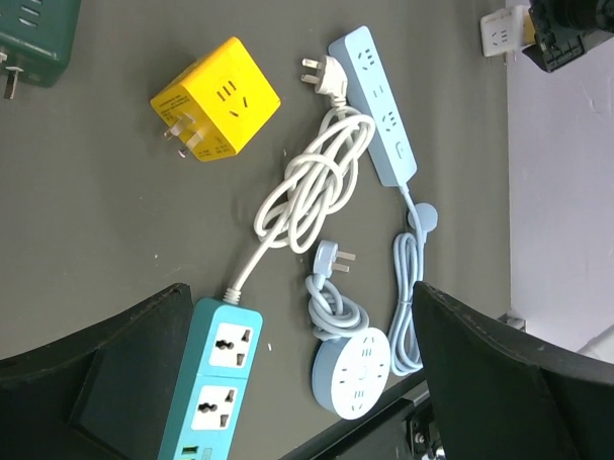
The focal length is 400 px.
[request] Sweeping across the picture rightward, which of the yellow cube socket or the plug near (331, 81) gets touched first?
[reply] the yellow cube socket
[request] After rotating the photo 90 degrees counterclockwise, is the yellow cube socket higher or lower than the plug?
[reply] lower
